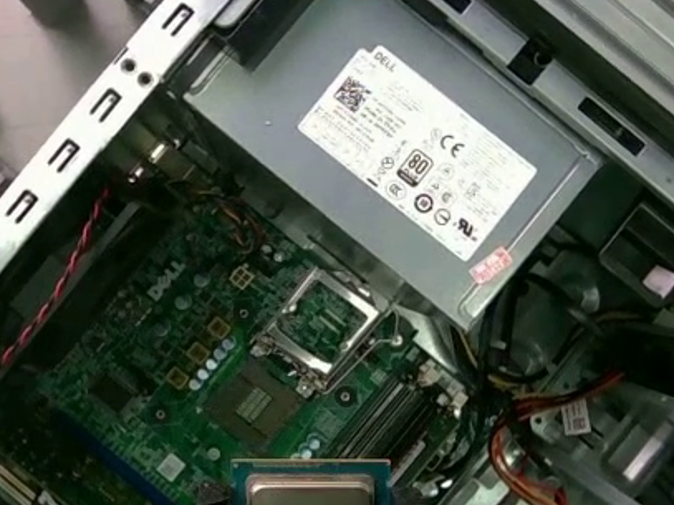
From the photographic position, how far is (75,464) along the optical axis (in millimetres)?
325

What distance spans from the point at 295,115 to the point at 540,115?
0.289 feet

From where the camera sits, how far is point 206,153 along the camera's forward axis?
363mm

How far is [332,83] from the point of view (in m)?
0.24

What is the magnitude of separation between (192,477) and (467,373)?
0.17 metres

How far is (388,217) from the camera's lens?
23.7 centimetres

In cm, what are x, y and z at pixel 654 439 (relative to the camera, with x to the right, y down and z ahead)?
(18.5, 11.0, 40.0)

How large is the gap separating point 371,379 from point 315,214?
0.16 m

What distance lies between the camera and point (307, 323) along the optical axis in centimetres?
37.4

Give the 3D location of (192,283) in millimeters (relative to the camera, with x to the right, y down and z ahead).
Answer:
(-82, 18, 368)

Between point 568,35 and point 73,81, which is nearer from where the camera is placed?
point 568,35

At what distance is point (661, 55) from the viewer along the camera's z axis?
1.370 feet

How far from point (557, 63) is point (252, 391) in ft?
0.77

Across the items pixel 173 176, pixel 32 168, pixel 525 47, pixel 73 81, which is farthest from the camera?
pixel 73 81

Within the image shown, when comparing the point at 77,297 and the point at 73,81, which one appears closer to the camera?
the point at 77,297

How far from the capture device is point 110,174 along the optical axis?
23.6cm

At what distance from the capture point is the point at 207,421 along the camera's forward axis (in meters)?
0.37

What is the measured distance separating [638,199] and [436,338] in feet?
0.54

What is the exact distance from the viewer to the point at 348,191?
23.6cm

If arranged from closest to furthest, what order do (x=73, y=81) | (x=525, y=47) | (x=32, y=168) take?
(x=32, y=168) → (x=525, y=47) → (x=73, y=81)

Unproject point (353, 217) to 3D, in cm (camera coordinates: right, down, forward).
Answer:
(0.5, -1.2, 23.6)

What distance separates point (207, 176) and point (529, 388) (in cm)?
21.9

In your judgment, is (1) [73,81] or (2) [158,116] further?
(1) [73,81]
